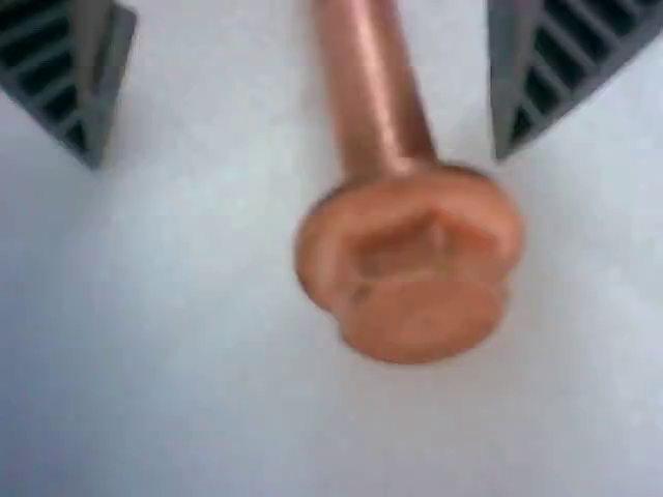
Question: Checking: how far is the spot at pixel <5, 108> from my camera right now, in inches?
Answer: 5.2

